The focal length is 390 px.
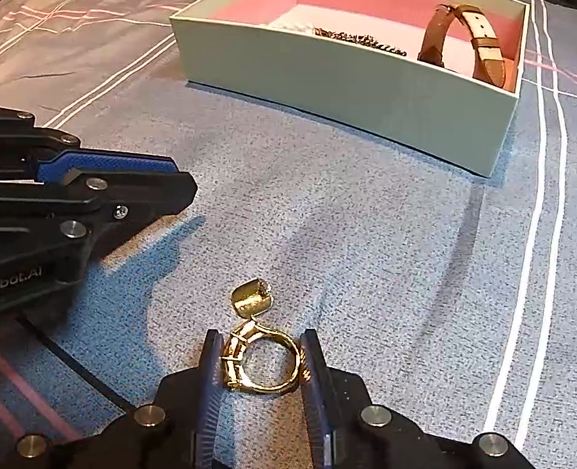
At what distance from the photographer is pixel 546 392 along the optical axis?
0.363ft

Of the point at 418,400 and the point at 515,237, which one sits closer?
the point at 418,400

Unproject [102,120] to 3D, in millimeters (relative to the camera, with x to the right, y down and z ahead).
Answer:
(-121, -76, 230)

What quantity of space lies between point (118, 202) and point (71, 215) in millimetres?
21

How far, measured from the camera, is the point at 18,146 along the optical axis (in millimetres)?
118

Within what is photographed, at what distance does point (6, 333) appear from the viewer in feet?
0.430

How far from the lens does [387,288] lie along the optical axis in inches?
5.68

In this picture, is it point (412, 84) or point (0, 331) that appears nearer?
point (0, 331)

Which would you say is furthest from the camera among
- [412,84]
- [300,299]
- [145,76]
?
[145,76]

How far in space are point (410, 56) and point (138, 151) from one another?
190 mm

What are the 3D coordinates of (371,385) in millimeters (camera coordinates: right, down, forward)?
(28, 50, 122)

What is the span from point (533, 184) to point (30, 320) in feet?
0.797

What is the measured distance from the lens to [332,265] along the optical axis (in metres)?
0.151

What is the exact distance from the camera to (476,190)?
171 millimetres

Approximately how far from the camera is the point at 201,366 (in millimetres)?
96

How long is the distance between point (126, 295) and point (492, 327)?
14.2cm

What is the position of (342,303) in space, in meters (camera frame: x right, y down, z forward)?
(0.020, 0.025, 0.142)

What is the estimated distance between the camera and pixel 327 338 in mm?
133

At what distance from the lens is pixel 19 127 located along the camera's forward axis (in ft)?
0.397

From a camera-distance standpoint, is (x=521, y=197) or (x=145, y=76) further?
(x=145, y=76)

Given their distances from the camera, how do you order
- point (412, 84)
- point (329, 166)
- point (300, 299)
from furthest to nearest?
point (329, 166), point (412, 84), point (300, 299)

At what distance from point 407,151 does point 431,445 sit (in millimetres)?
152
